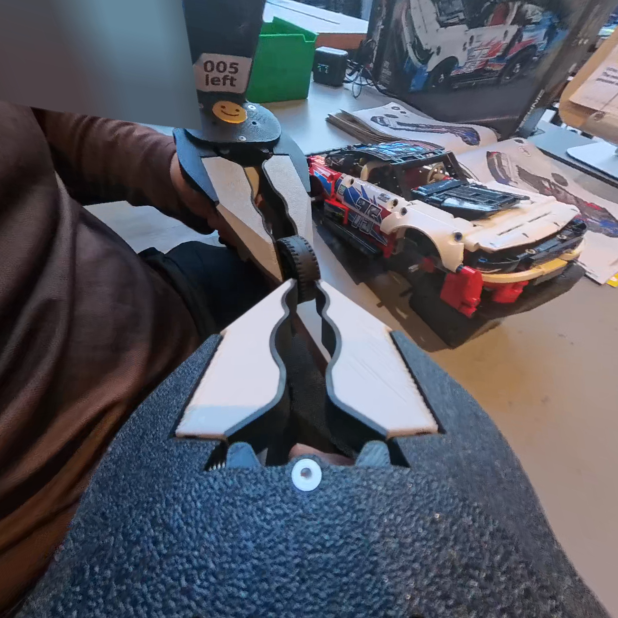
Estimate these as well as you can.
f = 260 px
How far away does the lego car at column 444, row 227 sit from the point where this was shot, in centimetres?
17.5 cm from the camera.
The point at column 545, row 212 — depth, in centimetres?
18.6 cm.
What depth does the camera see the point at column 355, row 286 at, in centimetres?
26.3 cm.
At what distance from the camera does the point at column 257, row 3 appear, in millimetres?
The point at column 257, row 3 sits about 147 mm away.
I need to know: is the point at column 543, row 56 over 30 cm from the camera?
yes
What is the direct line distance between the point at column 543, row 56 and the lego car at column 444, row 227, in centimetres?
45.5 cm
